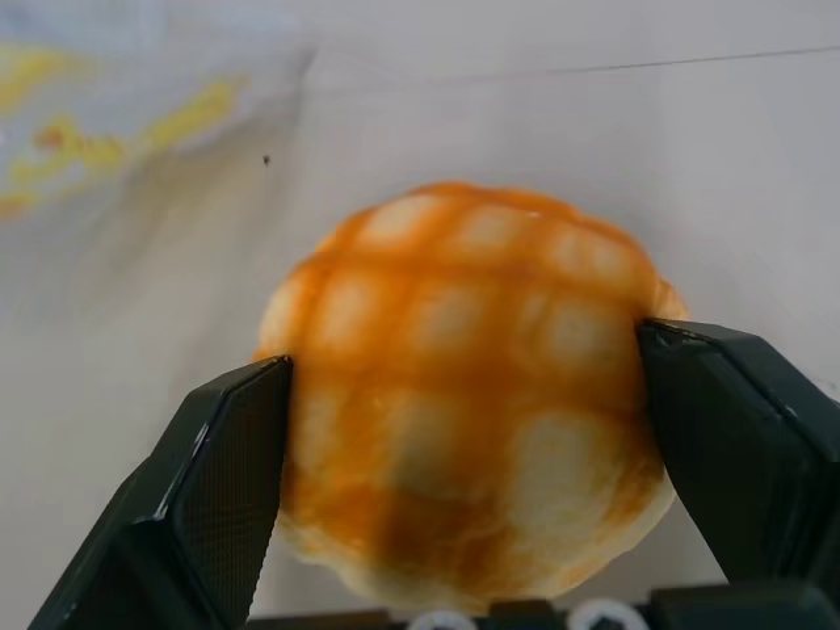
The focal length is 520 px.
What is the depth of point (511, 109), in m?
0.155
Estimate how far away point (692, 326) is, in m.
0.083
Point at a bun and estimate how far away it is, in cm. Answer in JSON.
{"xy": [461, 393], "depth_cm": 7.9}
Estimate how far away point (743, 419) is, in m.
0.064
